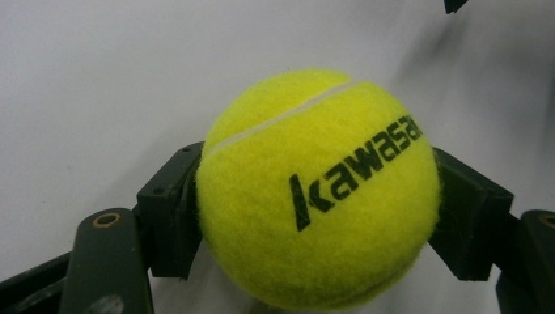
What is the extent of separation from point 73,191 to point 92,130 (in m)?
0.03

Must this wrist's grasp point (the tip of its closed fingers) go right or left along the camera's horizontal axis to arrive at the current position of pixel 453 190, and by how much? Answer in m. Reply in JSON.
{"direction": "right", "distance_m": 0.040}

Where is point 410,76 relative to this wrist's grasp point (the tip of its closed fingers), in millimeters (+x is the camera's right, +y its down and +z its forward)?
(66, -48, 50)

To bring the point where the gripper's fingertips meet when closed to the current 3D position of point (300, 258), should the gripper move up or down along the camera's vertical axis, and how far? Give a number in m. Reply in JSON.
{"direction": "down", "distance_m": 0.017}

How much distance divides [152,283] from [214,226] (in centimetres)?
5.0

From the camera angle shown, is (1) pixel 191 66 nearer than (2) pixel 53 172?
No

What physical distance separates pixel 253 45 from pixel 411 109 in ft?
0.30

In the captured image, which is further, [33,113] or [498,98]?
[498,98]

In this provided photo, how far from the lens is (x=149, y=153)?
114 millimetres

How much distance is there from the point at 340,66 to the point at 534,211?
11.0 centimetres

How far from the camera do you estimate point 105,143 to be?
11.1 centimetres

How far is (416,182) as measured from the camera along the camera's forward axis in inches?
2.35

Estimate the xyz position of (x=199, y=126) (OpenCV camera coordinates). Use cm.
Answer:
(-3.4, -1.3, 12.3)

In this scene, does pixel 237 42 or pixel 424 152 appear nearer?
pixel 424 152

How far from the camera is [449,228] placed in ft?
0.27

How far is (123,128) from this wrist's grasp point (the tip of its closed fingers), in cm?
7.4

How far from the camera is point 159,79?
128 mm

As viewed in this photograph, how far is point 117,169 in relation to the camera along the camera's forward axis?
108mm

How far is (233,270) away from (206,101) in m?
0.09

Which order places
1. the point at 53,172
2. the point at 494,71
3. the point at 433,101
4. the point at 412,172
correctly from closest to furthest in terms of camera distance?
the point at 412,172
the point at 53,172
the point at 433,101
the point at 494,71

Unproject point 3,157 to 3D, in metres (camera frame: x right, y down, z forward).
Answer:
(-0.099, 0.000, 0.102)

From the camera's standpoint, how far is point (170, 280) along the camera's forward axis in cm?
9.7

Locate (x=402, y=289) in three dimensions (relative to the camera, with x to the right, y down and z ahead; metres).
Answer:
(0.050, 0.053, 0.112)

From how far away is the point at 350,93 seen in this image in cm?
6.1

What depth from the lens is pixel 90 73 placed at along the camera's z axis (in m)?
0.12

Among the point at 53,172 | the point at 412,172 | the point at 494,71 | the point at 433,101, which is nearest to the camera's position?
the point at 412,172

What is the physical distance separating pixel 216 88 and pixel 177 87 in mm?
17
